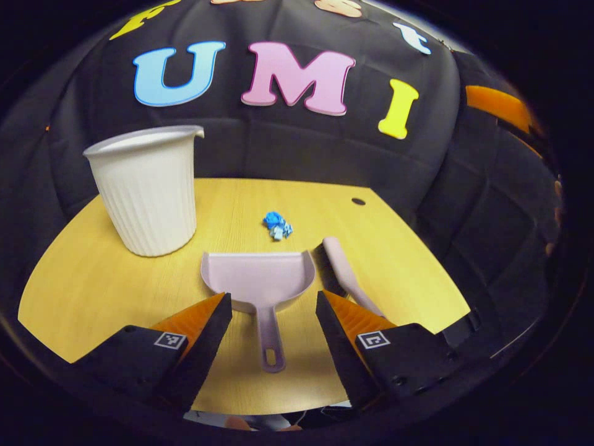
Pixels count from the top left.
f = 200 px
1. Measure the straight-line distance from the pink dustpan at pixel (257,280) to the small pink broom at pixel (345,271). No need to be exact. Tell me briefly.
Just about 15 cm.
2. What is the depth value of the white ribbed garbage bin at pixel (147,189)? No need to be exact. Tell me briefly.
23 cm, roughly.
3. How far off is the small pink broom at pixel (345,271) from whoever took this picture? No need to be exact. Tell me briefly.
Roughly 31 cm from the viewpoint.
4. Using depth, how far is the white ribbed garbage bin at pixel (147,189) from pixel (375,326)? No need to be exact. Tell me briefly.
32 cm or so.
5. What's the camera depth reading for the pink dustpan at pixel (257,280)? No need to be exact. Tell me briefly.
Estimated at 32 cm.
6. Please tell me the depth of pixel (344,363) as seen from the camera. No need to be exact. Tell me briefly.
Looks like 7 cm.
